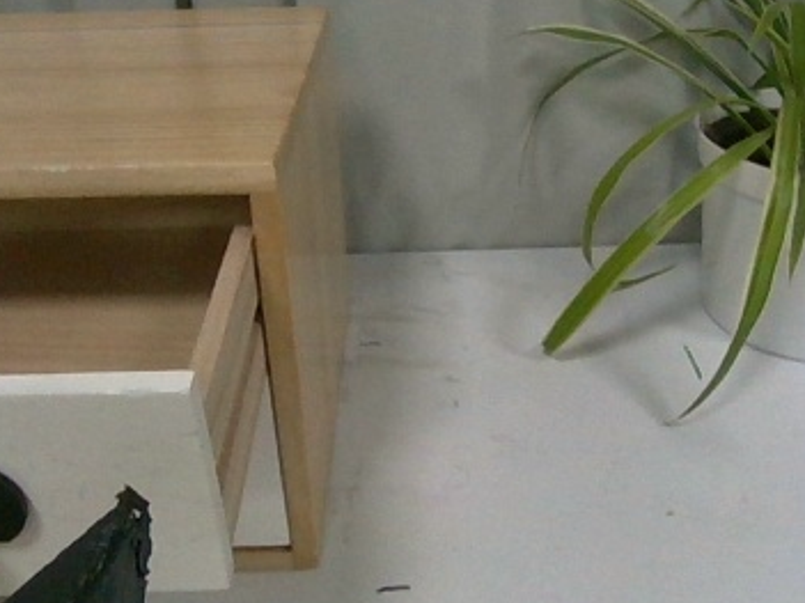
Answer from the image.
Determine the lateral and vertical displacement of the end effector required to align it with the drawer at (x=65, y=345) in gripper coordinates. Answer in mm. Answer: 150 millimeters to the left / 131 millimeters down
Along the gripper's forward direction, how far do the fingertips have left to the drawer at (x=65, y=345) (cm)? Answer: 24.1 centimeters
